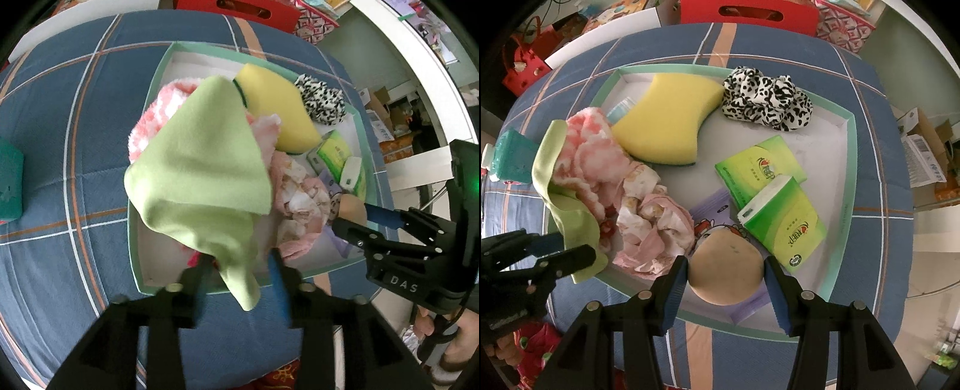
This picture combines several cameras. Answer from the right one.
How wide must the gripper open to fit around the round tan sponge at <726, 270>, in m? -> 0.047
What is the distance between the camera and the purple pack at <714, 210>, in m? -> 0.140
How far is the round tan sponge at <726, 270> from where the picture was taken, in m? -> 0.107
